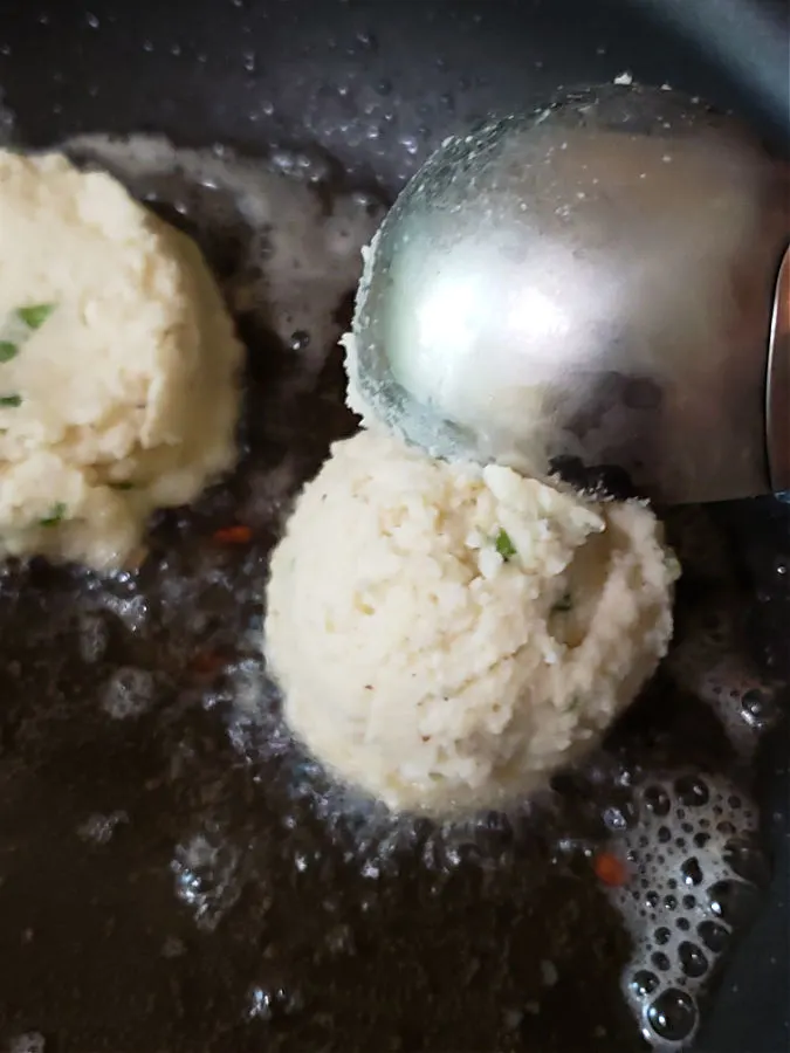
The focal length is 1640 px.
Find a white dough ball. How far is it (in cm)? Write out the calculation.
Location: (458, 624)
Edge pixels: (268, 620), (668, 627)
Apparent size = √((668 - 268)² + (627 - 620)²) = 400 px
Real size ≈ 5.3 cm
Depth = focal length · real size / apparent size = 1640 · 5.3 / 400 = 21.7 cm
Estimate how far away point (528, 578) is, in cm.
21.0
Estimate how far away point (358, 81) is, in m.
0.267
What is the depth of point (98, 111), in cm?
26.8
